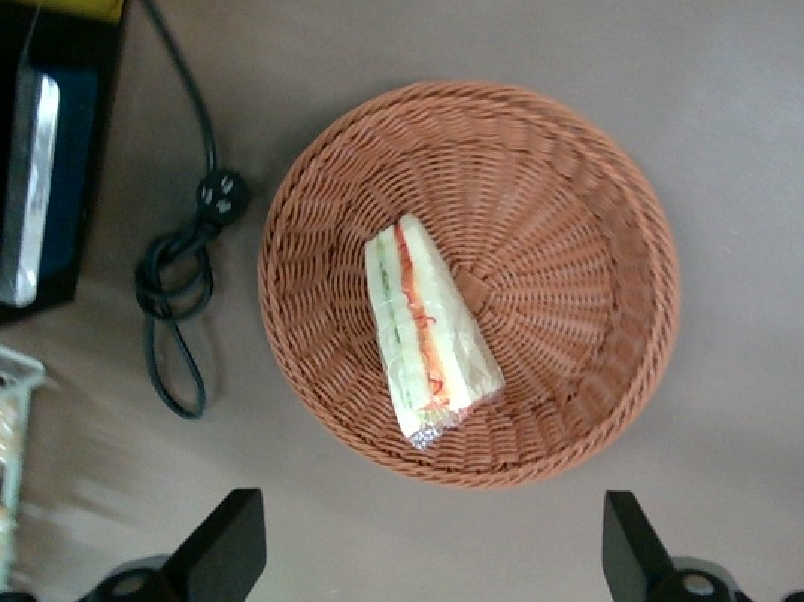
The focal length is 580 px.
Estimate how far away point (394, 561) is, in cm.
54.5
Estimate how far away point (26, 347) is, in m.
0.51
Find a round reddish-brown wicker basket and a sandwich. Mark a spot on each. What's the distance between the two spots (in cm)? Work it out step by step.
Round reddish-brown wicker basket: at (589, 215), depth ≈ 41.1 cm
Sandwich: at (427, 331), depth ≈ 36.4 cm
Offset across the image ≈ 13.7 cm
Depth offset = 41.1 − 36.4 = 4.7 cm
Total distance = √(offset across the image² + depth offset²) = √(13.7² + 4.7²) = 14.5 cm
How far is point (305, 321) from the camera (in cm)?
43.6
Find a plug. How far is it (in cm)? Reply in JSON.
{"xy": [223, 197], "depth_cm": 42.5}
